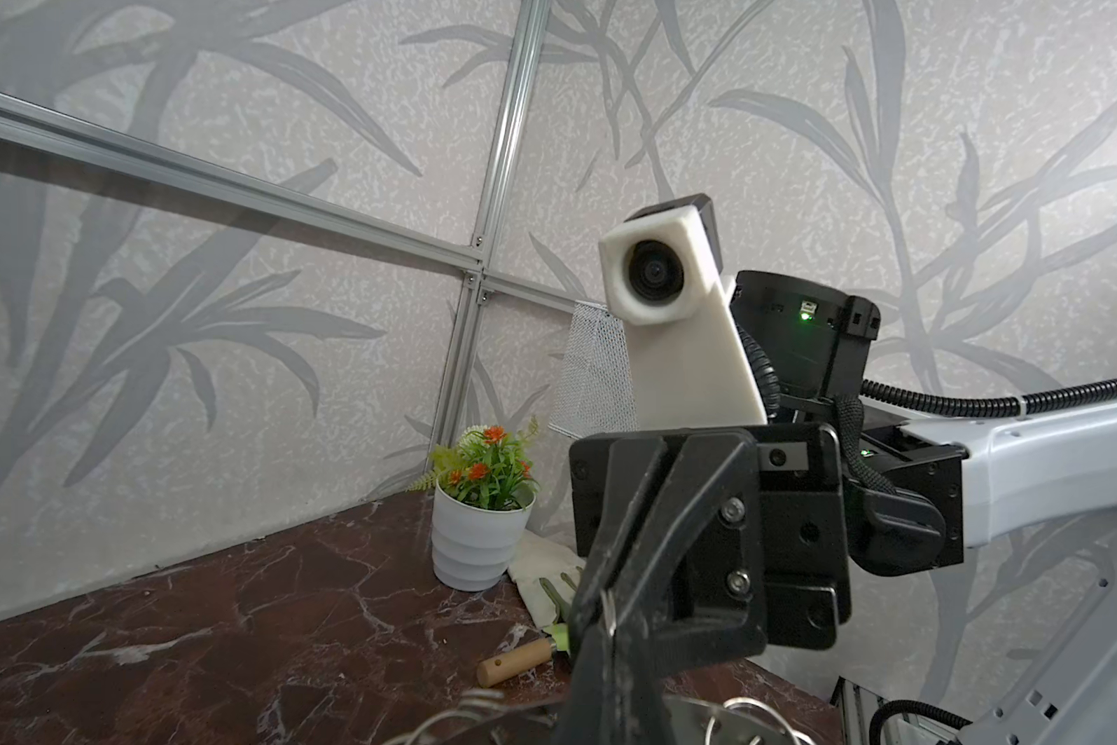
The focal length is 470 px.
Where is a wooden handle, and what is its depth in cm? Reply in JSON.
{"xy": [515, 661], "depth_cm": 49.1}
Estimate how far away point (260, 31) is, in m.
0.48
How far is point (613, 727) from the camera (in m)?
0.07
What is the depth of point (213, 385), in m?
0.54
